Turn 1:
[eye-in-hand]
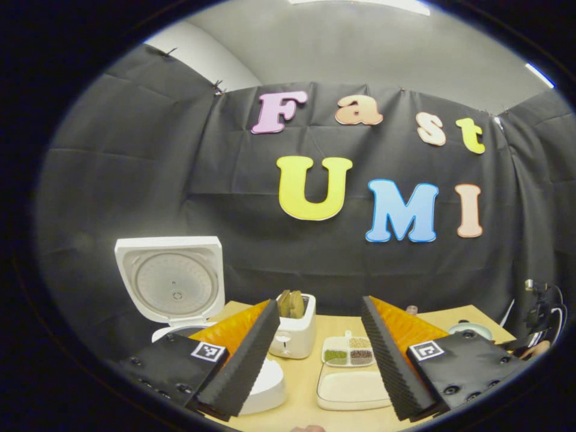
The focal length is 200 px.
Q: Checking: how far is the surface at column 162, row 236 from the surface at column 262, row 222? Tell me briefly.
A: Looks like 534 millimetres.
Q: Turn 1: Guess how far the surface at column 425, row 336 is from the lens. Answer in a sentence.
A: It's about 62 millimetres away.
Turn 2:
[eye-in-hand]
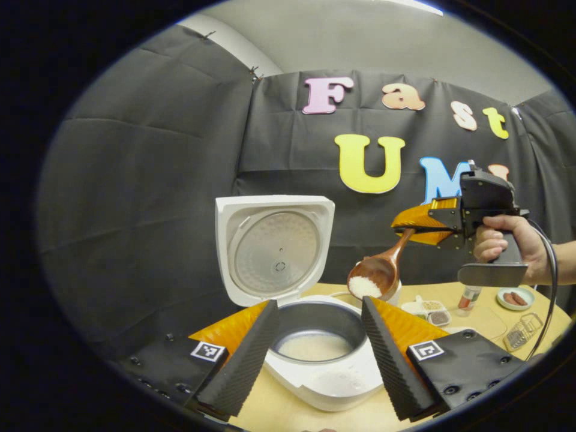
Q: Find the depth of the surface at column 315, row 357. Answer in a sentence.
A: It's about 333 millimetres away.
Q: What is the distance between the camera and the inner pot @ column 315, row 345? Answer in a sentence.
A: It's roughly 382 millimetres from the lens.
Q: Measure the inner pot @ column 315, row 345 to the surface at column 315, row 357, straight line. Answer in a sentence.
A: The distance is about 49 millimetres.
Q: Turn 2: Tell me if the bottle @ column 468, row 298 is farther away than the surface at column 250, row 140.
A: No.
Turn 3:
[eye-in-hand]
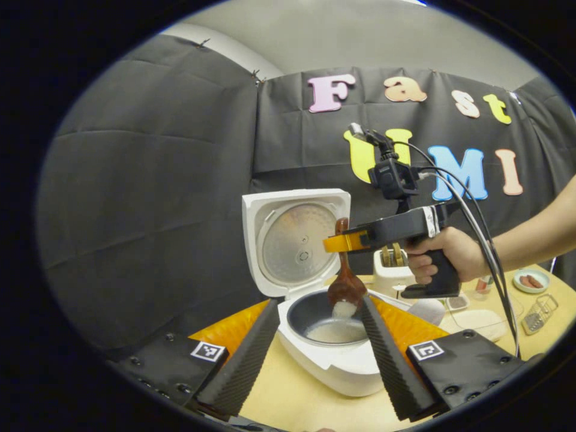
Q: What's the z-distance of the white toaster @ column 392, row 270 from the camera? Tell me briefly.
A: Close to 472 millimetres.
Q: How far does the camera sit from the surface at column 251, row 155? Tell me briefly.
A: 1008 millimetres.
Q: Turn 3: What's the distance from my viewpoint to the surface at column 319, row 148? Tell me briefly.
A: Somewhere near 899 millimetres.
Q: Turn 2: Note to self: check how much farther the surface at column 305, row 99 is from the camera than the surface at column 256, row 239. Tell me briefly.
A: 564 millimetres, approximately.
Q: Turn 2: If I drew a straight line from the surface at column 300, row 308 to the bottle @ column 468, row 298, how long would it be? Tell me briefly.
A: Just about 561 millimetres.
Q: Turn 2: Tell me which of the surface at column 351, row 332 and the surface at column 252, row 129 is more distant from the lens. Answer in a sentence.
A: The surface at column 252, row 129 is the farther one.
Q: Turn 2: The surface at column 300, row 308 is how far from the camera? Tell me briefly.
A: Close to 422 millimetres.
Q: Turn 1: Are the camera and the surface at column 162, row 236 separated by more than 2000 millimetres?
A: No.
